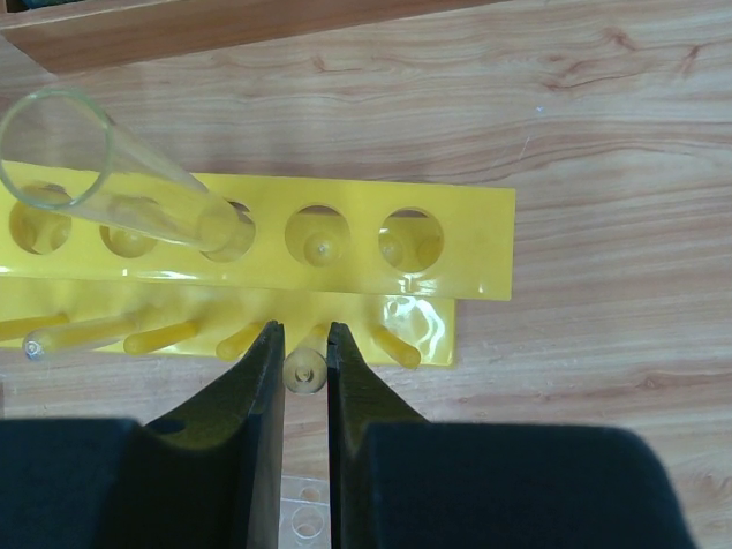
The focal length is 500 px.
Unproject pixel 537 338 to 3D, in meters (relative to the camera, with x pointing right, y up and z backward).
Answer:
(0.089, -0.033, -0.265)

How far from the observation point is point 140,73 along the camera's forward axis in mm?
253

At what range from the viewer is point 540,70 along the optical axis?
26.9cm

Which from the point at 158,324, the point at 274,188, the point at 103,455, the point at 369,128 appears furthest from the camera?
the point at 369,128

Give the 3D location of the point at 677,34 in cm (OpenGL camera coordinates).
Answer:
(16.6, 12.9, -27.5)

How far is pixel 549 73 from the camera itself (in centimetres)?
26.9

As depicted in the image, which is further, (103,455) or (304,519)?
(304,519)

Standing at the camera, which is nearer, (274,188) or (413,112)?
(274,188)

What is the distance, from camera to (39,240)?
0.542 ft

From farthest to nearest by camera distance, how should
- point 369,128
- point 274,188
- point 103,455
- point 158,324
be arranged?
point 369,128
point 158,324
point 274,188
point 103,455

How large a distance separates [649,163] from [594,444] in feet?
0.924

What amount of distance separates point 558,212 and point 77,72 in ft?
0.869

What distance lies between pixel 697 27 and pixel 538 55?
0.286 ft

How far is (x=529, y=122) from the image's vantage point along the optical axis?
0.268m

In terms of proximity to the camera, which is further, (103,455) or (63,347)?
(63,347)

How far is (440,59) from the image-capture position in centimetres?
26.5

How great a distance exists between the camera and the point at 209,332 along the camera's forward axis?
0.240 m

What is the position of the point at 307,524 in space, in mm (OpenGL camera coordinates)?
(-30, -128, -252)

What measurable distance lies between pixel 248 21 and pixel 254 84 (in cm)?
3.1

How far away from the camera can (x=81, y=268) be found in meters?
0.162

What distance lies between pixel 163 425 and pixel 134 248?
0.355ft

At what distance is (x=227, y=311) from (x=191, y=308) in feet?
0.058

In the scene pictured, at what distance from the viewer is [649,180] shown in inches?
10.69
